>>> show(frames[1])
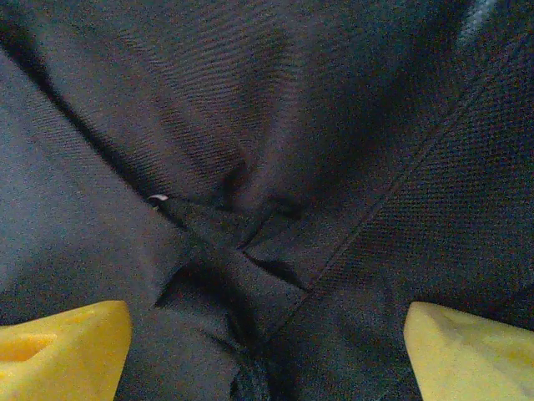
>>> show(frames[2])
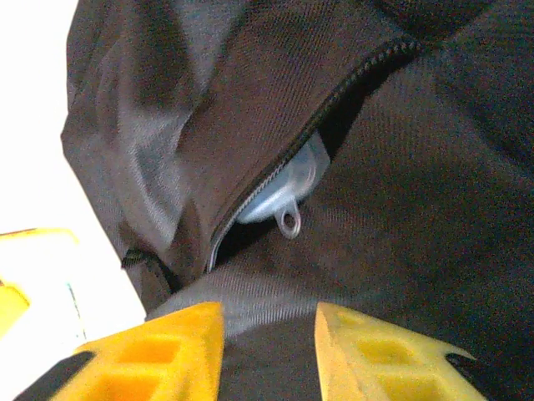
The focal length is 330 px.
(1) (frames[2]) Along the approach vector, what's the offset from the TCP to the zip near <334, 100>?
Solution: 0.013 m
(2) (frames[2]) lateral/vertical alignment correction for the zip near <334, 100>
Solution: right 0.015 m; up 0.058 m
